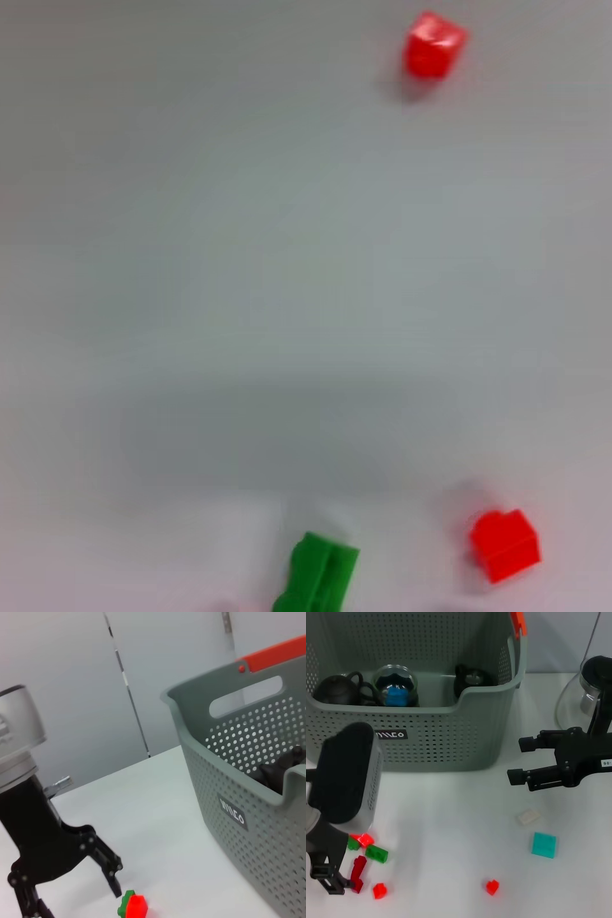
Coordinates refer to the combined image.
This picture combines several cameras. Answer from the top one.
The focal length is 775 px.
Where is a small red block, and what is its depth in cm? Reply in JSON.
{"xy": [505, 544], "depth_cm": 21.1}
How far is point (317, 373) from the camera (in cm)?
23.8
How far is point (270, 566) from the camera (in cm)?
22.9
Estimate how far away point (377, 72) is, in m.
0.255
